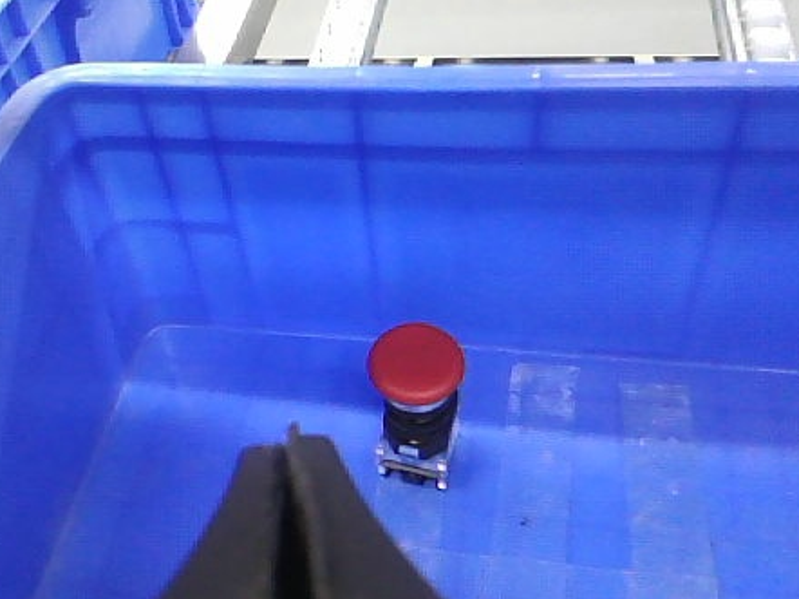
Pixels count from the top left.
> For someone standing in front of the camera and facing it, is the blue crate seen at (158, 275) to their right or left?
Right.
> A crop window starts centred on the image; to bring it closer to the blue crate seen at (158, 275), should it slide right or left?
Left.
